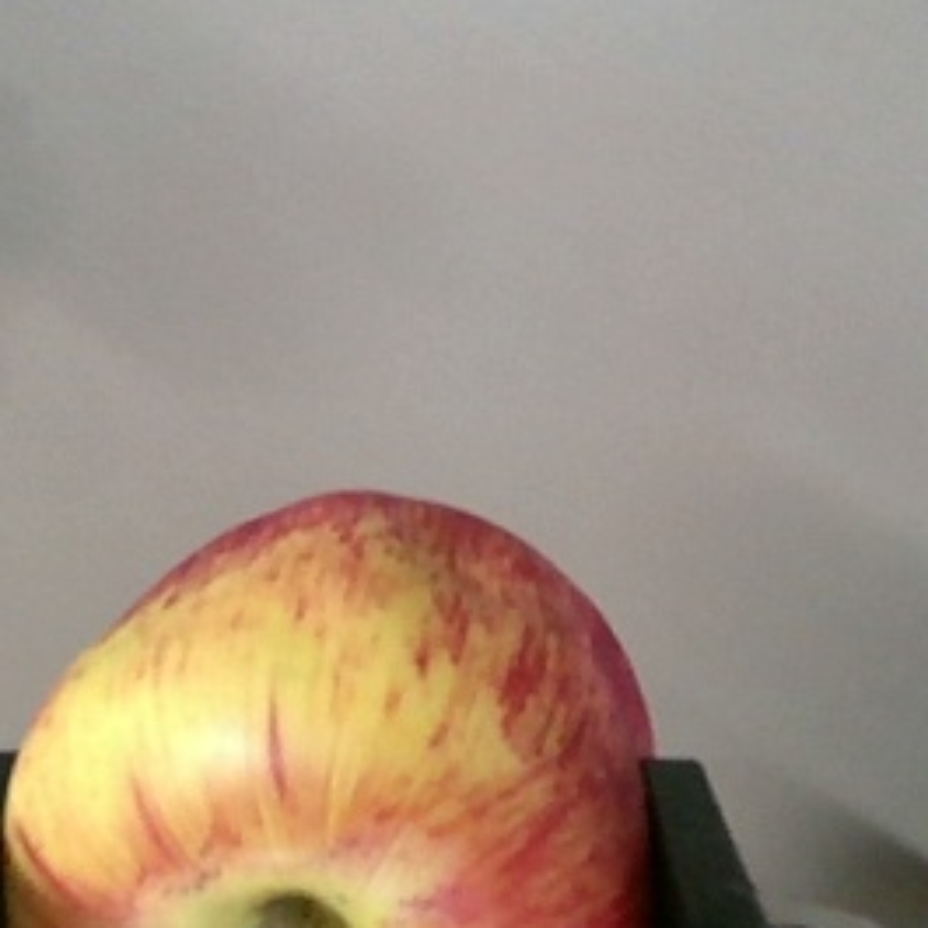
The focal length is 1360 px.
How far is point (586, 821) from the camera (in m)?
0.127
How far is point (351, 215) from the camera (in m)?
0.363
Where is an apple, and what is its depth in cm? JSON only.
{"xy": [323, 821], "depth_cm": 12.1}
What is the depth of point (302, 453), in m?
0.379
